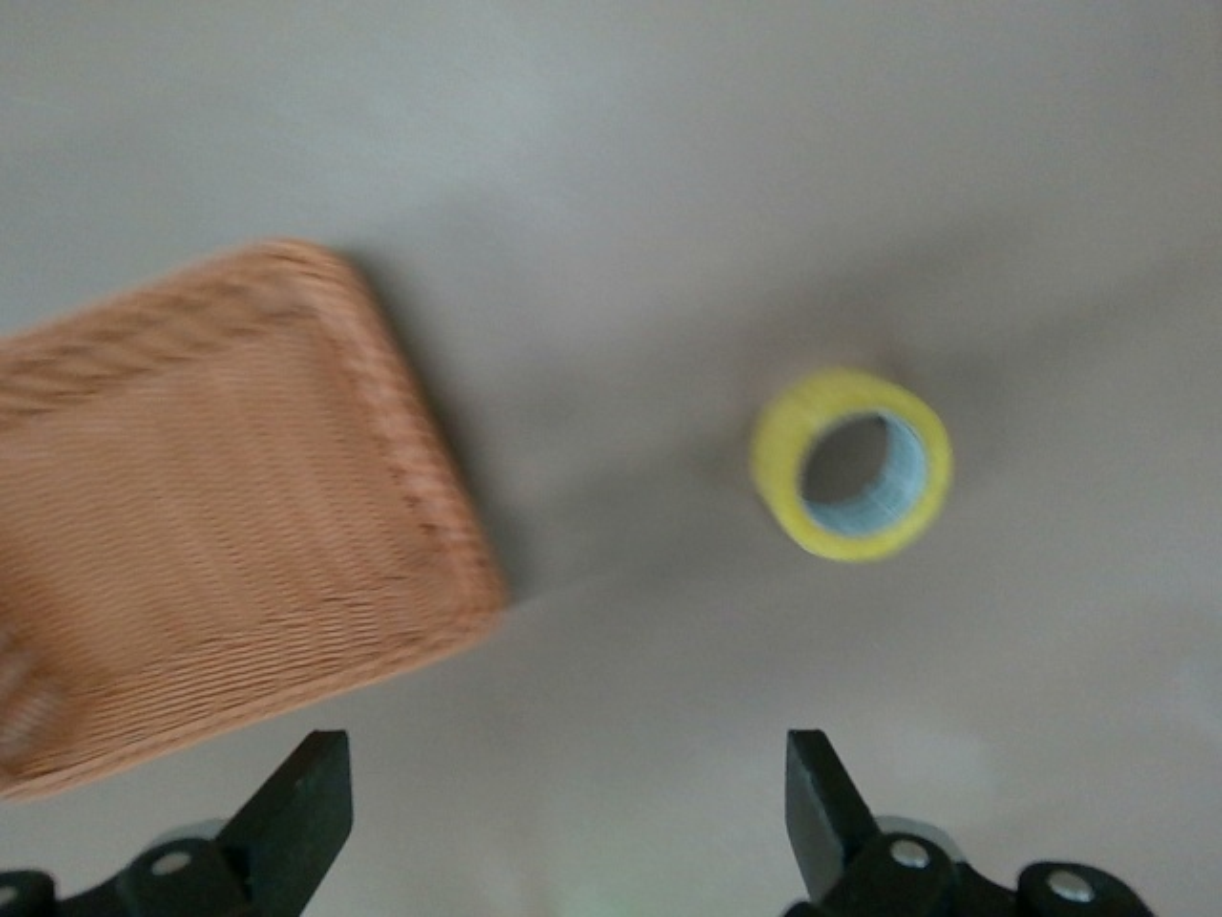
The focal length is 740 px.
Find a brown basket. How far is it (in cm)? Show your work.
Position in the image: (430, 480)
Opposite edges: (116, 298), (261, 717)
Apparent span = sqrt((261 - 116)^2 + (717 - 298)^2) = 443 px
Physical span: about 24.4 cm
Depth = focal length * physical span / apparent span = 740 * 24.4 / 443 = 40.8 cm
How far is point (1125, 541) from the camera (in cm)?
51.5
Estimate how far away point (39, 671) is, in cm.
47.4
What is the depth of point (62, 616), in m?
0.463
